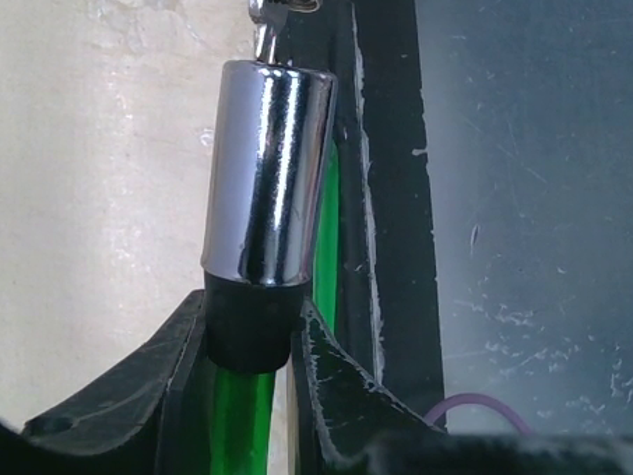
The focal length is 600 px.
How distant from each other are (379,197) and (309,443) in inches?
16.45

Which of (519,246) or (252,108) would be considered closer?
(252,108)

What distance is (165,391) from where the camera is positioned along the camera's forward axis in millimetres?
85

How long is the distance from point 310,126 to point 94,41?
1.248 ft

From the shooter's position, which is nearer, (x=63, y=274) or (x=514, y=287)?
(x=63, y=274)

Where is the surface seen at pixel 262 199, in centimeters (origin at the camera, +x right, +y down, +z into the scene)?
(-1.0, -0.7, 10.8)

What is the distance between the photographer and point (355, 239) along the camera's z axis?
0.44 meters

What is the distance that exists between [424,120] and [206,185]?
173mm

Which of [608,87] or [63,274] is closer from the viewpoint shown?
[63,274]

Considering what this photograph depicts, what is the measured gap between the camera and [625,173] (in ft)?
1.60

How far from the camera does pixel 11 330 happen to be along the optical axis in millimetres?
392

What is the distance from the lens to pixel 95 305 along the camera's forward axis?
0.41m

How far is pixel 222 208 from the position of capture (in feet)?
0.36

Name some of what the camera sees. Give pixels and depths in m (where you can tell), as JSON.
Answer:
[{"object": "cylinder", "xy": [268, 175], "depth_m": 0.107}, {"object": "key", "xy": [260, 24]}]

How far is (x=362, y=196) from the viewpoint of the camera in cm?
44.7

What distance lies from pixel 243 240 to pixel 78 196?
34.0cm

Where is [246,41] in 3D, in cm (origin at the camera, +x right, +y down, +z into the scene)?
(-5.4, -15.0, 44.9)

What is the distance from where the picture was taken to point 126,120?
42.4cm
